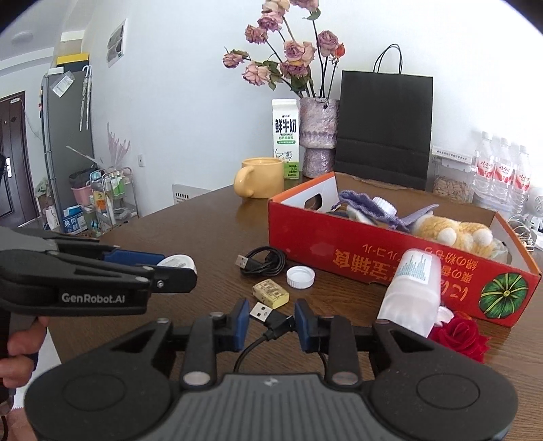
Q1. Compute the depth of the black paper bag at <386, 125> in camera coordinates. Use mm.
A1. 536 millimeters

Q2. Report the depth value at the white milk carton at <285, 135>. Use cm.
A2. 65.1 centimeters

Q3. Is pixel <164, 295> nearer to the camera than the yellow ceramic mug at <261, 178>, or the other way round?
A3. pixel <164, 295>

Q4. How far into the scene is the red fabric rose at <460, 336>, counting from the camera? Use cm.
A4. 14.8 centimeters

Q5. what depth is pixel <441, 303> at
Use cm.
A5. 21.5 centimeters

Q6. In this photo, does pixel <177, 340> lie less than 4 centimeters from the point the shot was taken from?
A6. no

